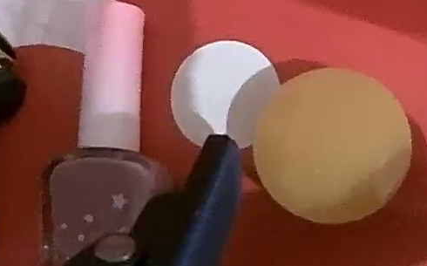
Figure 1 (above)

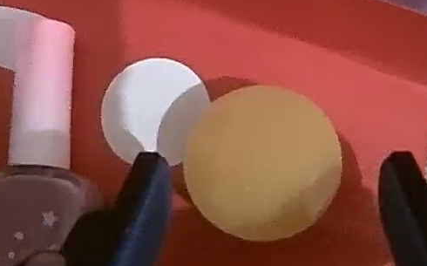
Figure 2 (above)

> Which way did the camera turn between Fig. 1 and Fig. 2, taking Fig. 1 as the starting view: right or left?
Right.
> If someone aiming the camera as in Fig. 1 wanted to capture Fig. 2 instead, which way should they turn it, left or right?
Right.
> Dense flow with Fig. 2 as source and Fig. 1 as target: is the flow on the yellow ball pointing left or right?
Right.
